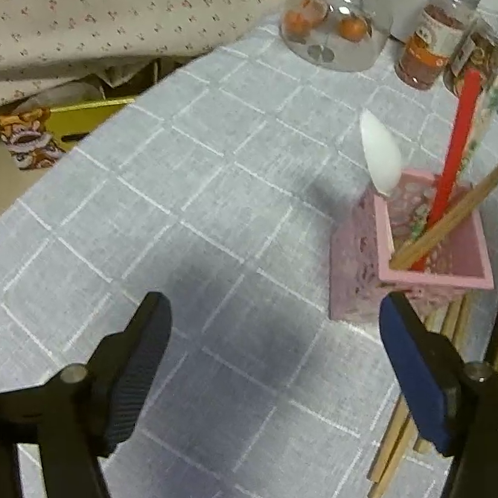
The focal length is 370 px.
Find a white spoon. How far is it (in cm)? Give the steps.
Pixel: (381, 153)
Edge pixels: (373, 114), (391, 193)
Size in the image = √((391 - 373)² + (193 - 114)²) = 81 px
Actual size ≈ 4.4 cm
Depth = focal length × actual size / size in the image = 370 × 4.4 / 81 = 20.1 cm
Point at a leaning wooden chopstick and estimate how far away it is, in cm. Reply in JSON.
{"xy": [490, 180], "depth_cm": 20.0}
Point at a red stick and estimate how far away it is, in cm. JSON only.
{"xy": [457, 146], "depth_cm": 19.8}
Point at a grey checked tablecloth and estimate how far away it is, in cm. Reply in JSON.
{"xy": [182, 210], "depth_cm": 28.7}
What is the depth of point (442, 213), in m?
0.220
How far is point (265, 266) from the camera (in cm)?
27.5
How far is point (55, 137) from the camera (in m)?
0.510
